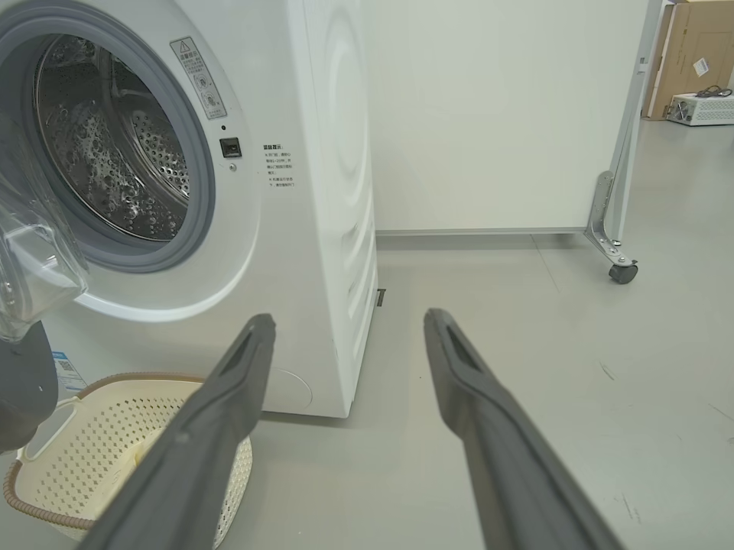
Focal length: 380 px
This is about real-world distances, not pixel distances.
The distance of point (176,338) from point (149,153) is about 15 in.
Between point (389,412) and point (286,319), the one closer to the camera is point (286,319).
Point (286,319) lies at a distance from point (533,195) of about 33 in.
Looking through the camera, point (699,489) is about 21 in away.
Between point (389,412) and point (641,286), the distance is 28 in.
